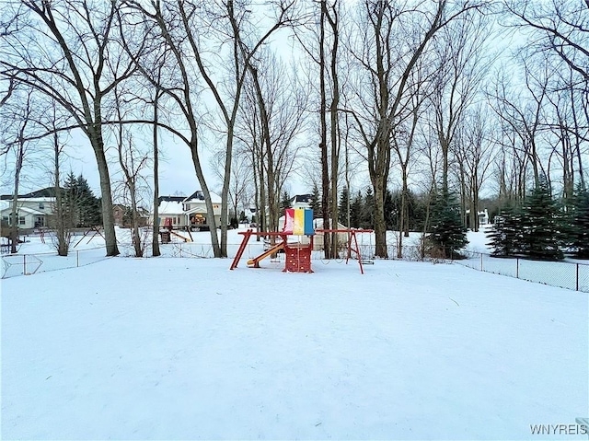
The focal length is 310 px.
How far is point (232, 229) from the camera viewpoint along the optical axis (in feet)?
143

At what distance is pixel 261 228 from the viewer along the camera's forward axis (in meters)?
25.7

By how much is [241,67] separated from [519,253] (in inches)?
720

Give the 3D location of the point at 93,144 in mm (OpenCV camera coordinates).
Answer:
(-8428, -3202, 12969)

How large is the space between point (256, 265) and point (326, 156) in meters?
6.06

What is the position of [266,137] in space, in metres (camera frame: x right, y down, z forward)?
(-1.53, -4.52, 16.89)

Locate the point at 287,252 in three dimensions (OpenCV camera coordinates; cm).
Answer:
(-22, 104, 1000)

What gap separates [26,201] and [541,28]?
5938cm

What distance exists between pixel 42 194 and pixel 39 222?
13.7 ft

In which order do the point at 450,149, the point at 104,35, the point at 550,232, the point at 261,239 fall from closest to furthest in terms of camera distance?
the point at 104,35 → the point at 550,232 → the point at 450,149 → the point at 261,239

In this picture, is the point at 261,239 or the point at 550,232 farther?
the point at 261,239

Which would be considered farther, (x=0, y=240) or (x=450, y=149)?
(x=450, y=149)

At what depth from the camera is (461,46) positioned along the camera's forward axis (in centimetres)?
1619

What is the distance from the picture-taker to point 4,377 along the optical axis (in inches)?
117

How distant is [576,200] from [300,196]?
54741 millimetres

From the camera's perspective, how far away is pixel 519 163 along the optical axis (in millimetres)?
30359

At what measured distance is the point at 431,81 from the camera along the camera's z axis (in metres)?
14.1

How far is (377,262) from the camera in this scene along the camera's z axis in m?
12.1

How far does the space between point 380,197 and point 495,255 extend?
31.6ft

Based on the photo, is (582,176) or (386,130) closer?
(386,130)

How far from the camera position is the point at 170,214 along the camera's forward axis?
50750 millimetres

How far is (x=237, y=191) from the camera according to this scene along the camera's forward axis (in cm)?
3628

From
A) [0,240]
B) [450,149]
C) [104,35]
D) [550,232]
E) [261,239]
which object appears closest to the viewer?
[104,35]
